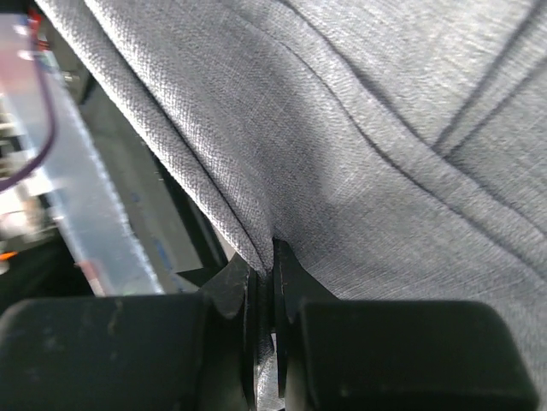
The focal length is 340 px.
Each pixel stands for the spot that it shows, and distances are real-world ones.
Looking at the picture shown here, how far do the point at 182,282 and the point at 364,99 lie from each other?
223mm

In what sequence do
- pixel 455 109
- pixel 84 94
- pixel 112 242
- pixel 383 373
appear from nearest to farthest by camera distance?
pixel 383 373 < pixel 455 109 < pixel 84 94 < pixel 112 242

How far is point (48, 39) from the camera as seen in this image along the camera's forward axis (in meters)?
0.285

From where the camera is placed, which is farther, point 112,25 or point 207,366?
point 112,25

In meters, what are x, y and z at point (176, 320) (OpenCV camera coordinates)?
(-0.011, 0.013, 0.037)

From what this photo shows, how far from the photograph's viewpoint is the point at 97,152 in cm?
31.0

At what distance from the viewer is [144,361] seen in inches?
1.20

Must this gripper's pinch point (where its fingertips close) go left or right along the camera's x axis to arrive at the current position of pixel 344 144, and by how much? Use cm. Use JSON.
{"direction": "right", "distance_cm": 2.5}

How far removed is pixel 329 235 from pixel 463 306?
0.091 meters

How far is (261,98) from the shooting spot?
0.120 metres

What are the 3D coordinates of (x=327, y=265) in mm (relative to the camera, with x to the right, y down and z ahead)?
(21, 24, 131)

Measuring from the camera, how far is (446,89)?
87mm

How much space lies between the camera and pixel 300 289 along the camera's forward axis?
0.283ft

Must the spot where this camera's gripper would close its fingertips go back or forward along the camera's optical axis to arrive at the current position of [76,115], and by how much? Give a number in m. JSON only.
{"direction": "forward", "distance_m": 0.169}

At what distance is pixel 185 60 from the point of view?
0.118 metres

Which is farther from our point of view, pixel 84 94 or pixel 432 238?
pixel 84 94

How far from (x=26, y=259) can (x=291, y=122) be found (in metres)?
0.925

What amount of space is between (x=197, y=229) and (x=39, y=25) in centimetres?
21.6

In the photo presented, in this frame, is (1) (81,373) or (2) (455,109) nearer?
(1) (81,373)

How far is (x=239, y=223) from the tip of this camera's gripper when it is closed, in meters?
0.042

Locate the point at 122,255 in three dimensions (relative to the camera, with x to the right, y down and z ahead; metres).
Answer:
(-0.178, 0.059, 0.390)

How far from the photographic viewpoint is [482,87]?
8.1cm

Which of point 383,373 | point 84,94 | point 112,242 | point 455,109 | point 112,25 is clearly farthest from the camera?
point 112,242

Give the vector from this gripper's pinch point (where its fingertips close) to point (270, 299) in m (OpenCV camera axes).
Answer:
(0.001, 0.012, -0.044)

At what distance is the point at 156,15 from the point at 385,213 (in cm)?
10.4

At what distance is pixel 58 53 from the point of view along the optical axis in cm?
28.3

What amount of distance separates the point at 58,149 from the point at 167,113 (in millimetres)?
408
